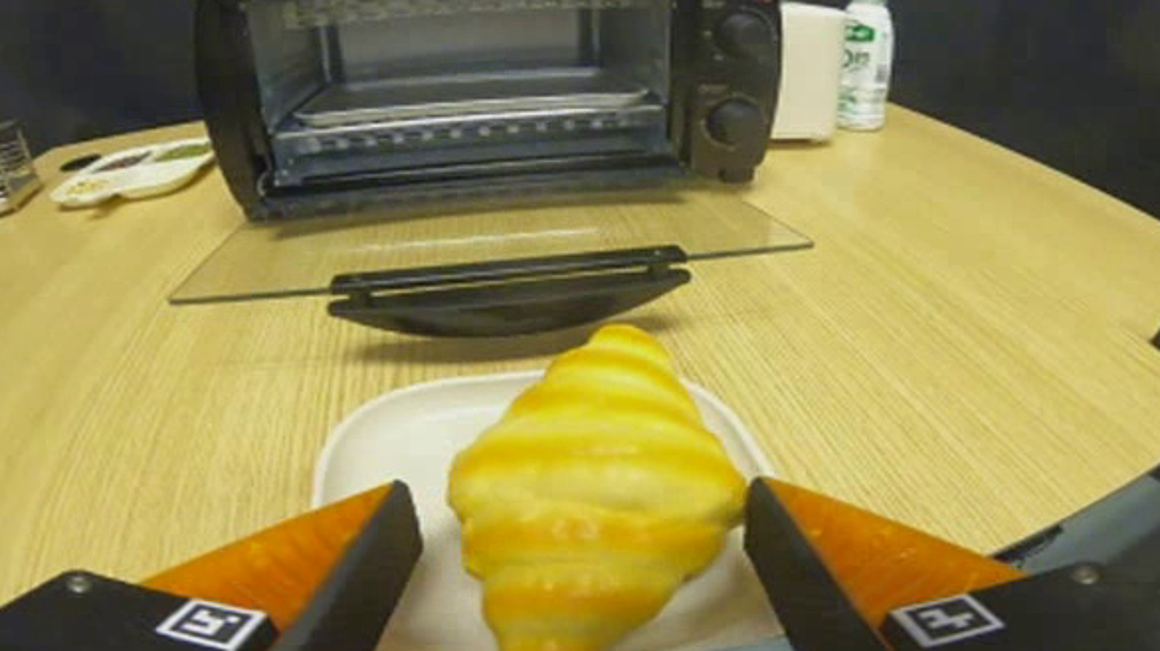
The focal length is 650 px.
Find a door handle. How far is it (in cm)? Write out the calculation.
Location: (509, 289)
Opposite edges: (332, 314), (687, 282)
Apparent size = √((687 - 332)² + (314 - 282)²) = 356 px
Actual size ≈ 15.0 cm
Depth = focal length × actual size / apparent size = 650 × 15.0 / 356 = 27.4 cm
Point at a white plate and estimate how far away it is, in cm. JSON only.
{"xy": [383, 454], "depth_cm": 21.1}
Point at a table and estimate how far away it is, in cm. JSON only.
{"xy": [96, 367], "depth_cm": 25.2}
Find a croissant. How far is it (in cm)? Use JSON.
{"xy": [594, 495], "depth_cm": 12.8}
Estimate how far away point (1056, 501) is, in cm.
18.7
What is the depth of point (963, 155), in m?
0.61
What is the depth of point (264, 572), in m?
0.10
